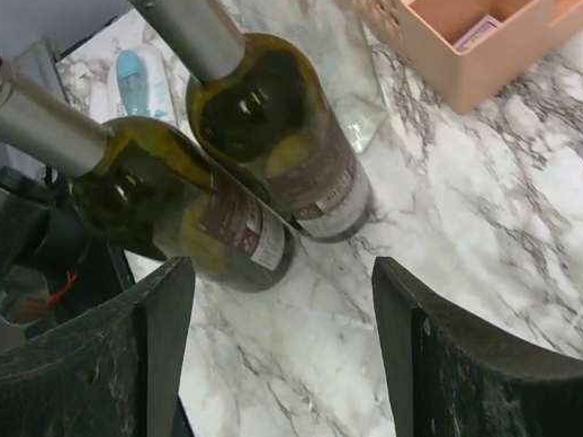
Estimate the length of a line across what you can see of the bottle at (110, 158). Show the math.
Physical size ≈ 5.5 cm
Edges: (74, 205), (143, 117)
Size in the image = √((143 - 74)² + (205 - 117)²) = 112 px
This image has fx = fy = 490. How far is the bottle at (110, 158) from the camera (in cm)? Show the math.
Depth = focal length · physical size / size in the image = 490 · 5.5 / 112 = 24.1 cm
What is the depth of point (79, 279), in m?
0.472
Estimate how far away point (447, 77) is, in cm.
38.0
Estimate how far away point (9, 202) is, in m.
0.368
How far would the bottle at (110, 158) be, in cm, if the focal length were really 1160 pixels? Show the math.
Depth = focal length · physical size / size in the image = 1160 · 5.5 / 112 = 57.0 cm
